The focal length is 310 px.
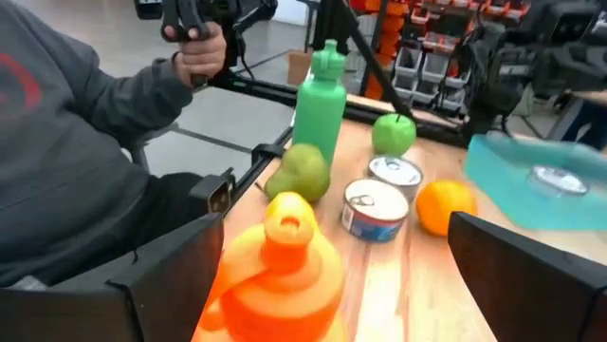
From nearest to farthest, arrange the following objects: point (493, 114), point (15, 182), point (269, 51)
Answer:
point (15, 182), point (493, 114), point (269, 51)

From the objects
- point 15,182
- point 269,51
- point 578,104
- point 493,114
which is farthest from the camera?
point 269,51

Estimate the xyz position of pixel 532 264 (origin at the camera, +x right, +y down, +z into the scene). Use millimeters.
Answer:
(53, 21, 70)

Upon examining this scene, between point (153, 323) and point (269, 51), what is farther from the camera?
point (269, 51)

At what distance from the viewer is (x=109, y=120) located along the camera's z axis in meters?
0.553

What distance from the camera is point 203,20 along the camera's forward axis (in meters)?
0.510

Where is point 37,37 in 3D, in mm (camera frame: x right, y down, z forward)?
(-400, -201, 455)

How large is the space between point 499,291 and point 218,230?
0.085m

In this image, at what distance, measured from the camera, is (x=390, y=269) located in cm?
35.1

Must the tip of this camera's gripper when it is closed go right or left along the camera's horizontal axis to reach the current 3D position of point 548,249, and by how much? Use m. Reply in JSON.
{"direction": "right", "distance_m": 0.049}

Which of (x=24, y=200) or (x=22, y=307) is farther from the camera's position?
(x=24, y=200)

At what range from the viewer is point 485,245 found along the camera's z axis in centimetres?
8.6

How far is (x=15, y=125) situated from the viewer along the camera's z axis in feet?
1.246

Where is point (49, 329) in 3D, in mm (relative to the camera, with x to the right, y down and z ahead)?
(-36, 22, 43)

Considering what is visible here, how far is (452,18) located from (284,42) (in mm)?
2628

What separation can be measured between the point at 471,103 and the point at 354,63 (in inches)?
88.65

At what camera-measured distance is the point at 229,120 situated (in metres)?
2.580

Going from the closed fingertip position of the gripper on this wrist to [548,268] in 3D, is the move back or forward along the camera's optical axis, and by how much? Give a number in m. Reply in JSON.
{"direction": "back", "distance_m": 0.043}

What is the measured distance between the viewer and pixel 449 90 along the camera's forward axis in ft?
7.120

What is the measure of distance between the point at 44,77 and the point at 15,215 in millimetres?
204

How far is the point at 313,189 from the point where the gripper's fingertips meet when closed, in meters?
0.294

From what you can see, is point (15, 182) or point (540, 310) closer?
point (540, 310)

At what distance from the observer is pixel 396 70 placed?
7.162ft

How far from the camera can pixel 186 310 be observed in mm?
81

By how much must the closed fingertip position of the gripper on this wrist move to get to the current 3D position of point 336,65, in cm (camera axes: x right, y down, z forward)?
(3.2, -16.2, 30.2)

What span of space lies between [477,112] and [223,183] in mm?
541

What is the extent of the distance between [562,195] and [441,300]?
33.9cm
